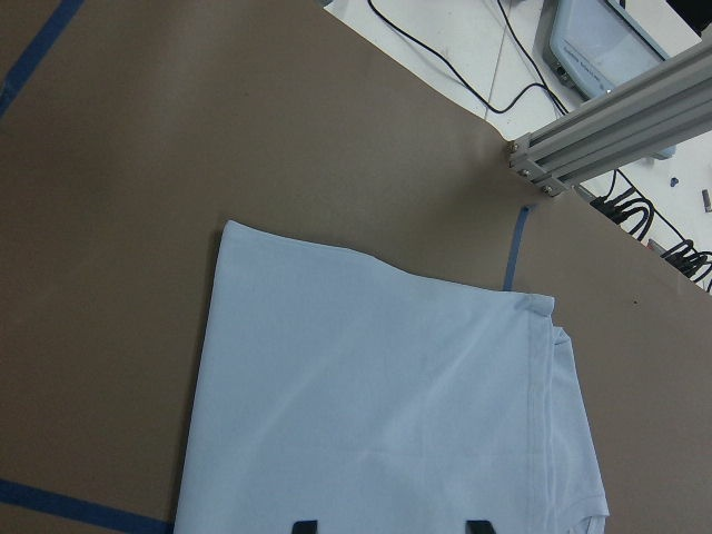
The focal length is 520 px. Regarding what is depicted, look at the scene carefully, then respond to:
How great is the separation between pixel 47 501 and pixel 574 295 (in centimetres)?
46.5

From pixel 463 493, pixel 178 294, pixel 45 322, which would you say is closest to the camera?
pixel 45 322

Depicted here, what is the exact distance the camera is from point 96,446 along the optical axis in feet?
0.92

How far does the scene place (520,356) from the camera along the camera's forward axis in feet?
1.52

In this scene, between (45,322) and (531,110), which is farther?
(531,110)

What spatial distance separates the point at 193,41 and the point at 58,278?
0.618ft

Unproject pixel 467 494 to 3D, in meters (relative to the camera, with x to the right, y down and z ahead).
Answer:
(0.086, 0.173, 0.399)

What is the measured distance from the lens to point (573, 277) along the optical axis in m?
0.53

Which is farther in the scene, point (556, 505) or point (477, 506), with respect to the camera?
point (556, 505)

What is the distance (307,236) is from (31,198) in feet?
0.56

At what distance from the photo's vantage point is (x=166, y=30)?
355 millimetres

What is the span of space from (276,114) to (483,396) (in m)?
0.28

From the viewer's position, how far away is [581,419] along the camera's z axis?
1.588 feet

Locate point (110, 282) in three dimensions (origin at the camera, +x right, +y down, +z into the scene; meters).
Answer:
(-0.144, 0.007, 0.303)

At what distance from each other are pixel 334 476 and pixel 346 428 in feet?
0.10

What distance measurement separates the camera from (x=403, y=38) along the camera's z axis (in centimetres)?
62.3

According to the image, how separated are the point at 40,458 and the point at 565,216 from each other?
49.3 cm

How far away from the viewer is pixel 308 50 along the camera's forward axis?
1.358ft

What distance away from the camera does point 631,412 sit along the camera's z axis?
0.53 m

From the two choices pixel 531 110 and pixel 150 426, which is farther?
pixel 531 110

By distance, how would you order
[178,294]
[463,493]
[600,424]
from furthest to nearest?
[600,424], [463,493], [178,294]

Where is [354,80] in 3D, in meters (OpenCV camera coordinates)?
(-0.002, -0.158, 0.432)

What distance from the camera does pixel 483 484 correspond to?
40.9 cm
